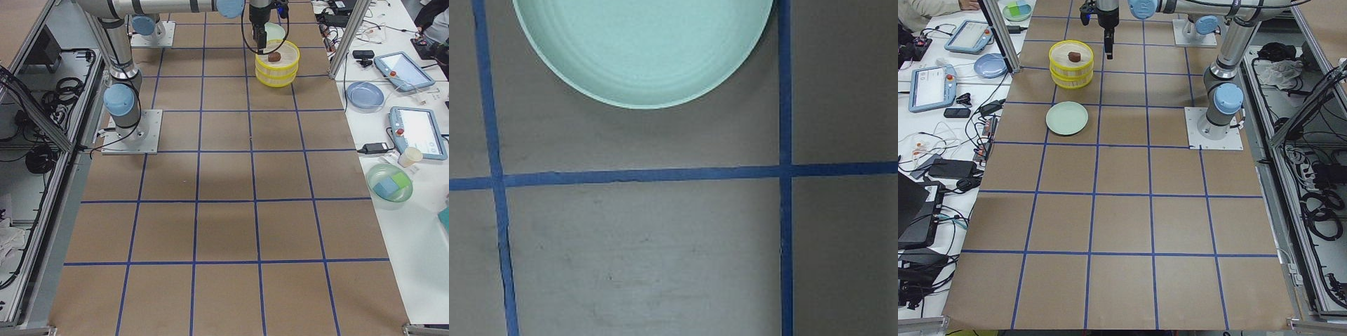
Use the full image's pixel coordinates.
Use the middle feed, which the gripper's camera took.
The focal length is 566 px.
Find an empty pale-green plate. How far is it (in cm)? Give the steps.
Position in the image: (641, 18)
Edge pixels: (525, 33), (762, 33)
Apparent size = 762 - 525 = 237 px
True size ≈ 17.9 cm
Distance from the camera = focal length × true size / apparent size = 566 × 17.9 / 237 = 42.7 cm
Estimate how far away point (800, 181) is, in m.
0.469
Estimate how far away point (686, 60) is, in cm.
44.8
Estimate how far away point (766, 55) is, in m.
0.450
